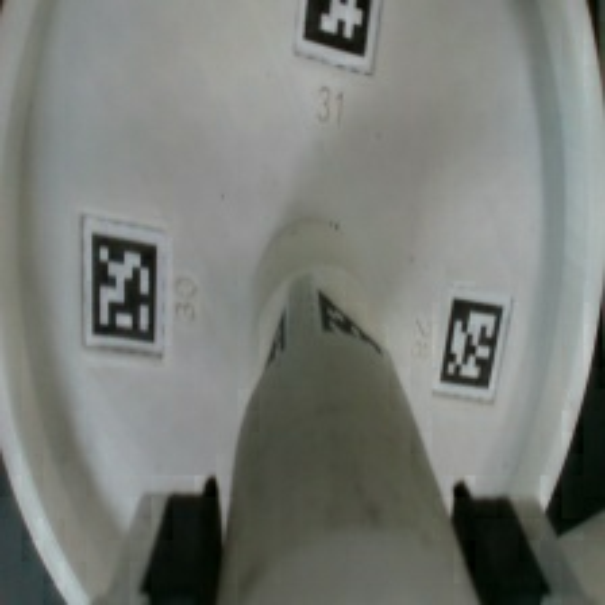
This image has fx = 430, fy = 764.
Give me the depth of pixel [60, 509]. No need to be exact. 0.15m
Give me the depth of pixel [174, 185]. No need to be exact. 0.14m
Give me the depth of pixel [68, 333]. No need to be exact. 0.14m
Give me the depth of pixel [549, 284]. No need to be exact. 0.16m
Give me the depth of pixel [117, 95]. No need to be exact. 0.13m
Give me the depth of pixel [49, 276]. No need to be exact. 0.14m
